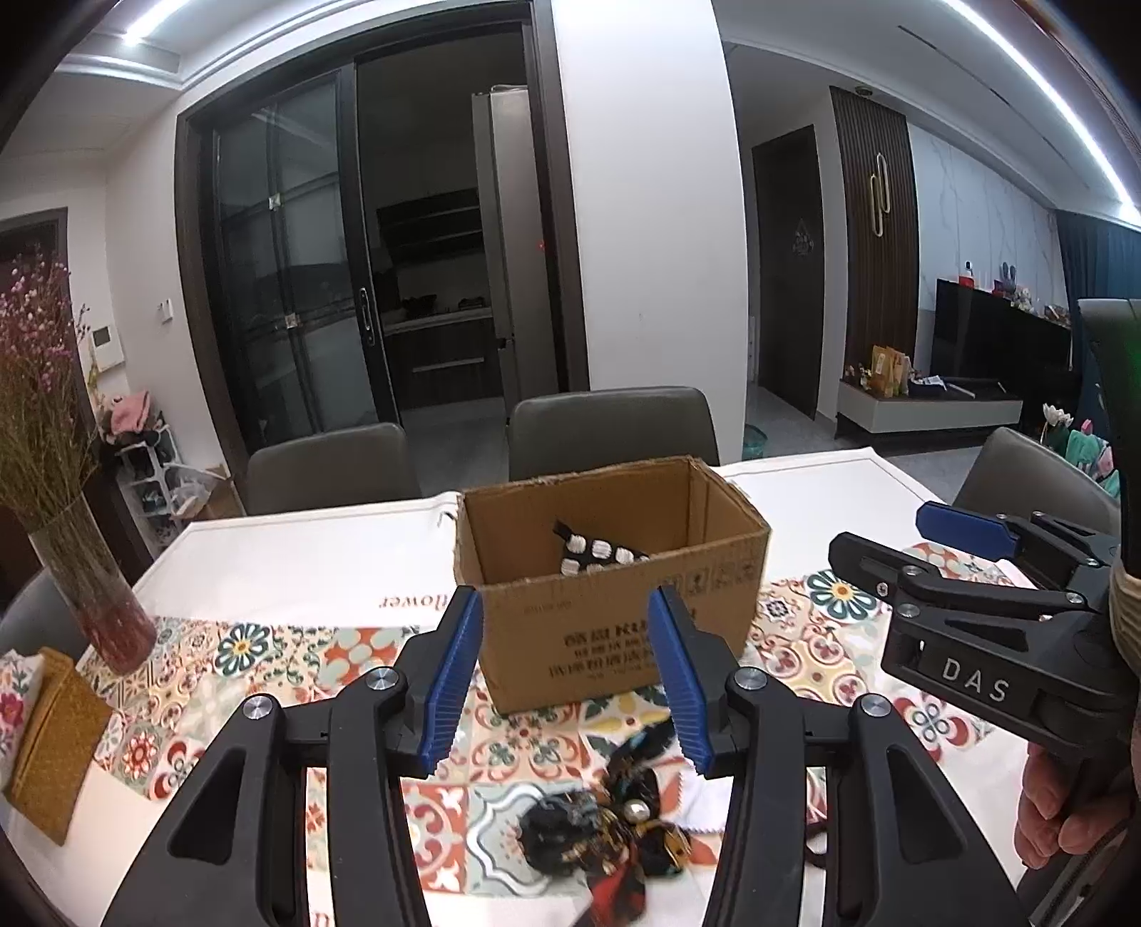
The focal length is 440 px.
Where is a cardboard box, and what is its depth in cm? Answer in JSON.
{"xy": [560, 639], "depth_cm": 30.5}
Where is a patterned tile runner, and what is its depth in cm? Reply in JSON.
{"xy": [818, 632], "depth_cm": 38.3}
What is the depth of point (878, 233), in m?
1.766
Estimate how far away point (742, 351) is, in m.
1.448
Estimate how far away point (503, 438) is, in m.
2.861
